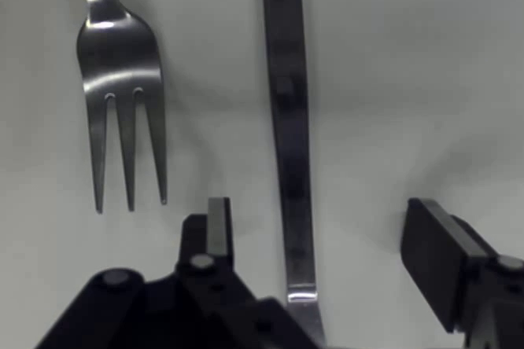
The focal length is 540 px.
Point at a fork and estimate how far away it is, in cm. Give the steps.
Position in the image: (116, 44)
Opposite edges: (76, 49), (155, 39)
Size in pixels = sqrt((155 - 76)**2 + (49 - 39)**2) = 80 px
Physical size ~ 2.4 cm
Distance = focal length * physical size / size in pixels = 540 * 2.4 / 80 = 16.2 cm
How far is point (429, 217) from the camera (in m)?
0.150
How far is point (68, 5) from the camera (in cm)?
16.6
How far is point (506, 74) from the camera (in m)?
0.160
